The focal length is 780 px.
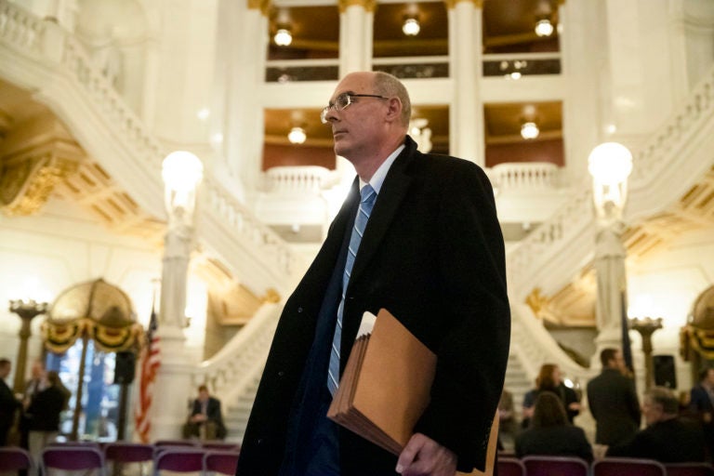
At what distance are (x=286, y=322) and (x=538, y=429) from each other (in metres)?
3.67

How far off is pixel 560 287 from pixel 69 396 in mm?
8249

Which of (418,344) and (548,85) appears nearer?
(418,344)

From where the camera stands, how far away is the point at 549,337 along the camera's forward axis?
12047 millimetres

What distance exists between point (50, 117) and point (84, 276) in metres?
3.58

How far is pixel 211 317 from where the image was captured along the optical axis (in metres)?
16.0

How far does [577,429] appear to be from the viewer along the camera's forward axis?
503 cm

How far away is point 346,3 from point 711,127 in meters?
10.5

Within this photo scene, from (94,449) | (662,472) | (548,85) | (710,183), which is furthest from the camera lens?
(548,85)

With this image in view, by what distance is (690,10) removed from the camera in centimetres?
1633

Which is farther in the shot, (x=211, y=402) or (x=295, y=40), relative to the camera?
(x=295, y=40)

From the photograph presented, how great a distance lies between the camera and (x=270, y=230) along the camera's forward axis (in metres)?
14.5

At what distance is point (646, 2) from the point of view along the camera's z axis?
1630cm

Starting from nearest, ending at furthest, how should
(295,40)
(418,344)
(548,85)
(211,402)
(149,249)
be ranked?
(418,344) → (211,402) → (149,249) → (548,85) → (295,40)

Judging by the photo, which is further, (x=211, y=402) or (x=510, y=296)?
(x=510, y=296)

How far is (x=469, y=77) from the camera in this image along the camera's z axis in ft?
61.3

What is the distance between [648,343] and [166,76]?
10.7 metres

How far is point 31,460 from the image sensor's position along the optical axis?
5129 mm

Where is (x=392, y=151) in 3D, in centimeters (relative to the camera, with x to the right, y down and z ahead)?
(9, -21, 190)

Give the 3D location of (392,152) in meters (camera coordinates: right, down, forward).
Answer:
(0.09, -0.21, 1.89)

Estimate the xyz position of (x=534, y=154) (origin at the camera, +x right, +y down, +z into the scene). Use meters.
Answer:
(4.95, -2.33, 21.73)

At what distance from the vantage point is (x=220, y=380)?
11.5 m

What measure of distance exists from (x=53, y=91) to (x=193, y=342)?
19.5 feet
